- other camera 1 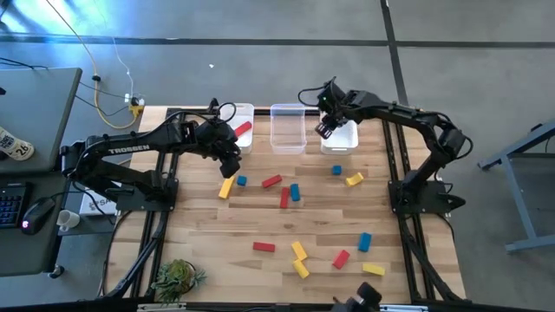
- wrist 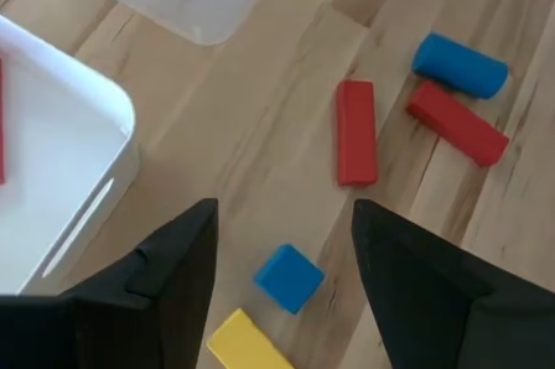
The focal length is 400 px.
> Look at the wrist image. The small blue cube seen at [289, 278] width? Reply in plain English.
I'd say 3.4 cm.
